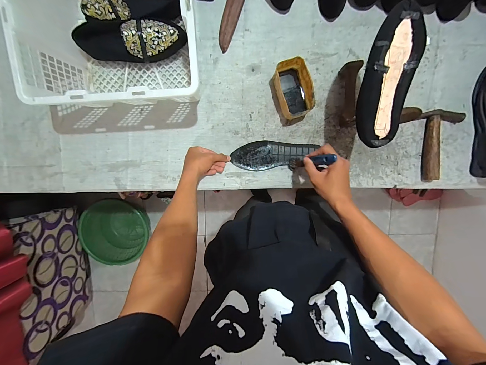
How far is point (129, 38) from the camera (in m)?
0.451
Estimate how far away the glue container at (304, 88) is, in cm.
52.1
